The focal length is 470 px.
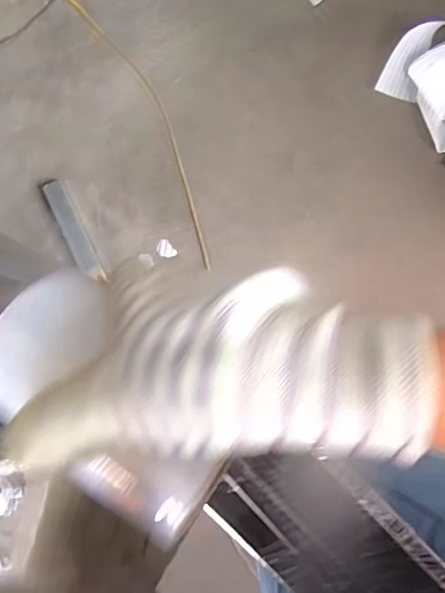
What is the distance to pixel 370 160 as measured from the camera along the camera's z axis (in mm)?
1132

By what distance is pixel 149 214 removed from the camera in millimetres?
1162

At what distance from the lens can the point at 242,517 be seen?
27.3cm

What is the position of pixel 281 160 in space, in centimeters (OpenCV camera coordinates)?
(14.9, -34.2, 116.1)

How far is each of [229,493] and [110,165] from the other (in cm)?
106.6

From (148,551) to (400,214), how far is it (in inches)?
41.58

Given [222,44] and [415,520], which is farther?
[222,44]

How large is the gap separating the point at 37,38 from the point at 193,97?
449mm

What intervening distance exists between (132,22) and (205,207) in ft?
1.752

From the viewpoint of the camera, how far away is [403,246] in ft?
3.698

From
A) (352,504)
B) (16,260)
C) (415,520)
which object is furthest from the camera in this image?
(16,260)

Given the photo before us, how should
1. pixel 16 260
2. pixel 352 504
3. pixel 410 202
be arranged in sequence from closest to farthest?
pixel 352 504 → pixel 16 260 → pixel 410 202

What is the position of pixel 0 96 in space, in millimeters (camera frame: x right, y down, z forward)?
(-573, -516, 1184)

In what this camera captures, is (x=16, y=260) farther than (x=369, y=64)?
No

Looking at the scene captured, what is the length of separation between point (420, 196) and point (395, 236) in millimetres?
117

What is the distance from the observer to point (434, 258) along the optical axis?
1123 mm

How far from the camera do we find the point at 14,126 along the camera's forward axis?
46.67 inches

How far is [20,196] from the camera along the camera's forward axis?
1167mm

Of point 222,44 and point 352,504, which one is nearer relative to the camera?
point 352,504

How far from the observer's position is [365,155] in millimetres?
1137

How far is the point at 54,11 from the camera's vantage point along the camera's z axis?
1.205 meters

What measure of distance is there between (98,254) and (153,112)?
39.2 cm

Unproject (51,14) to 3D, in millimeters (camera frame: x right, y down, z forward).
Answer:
(-450, -743, 1204)
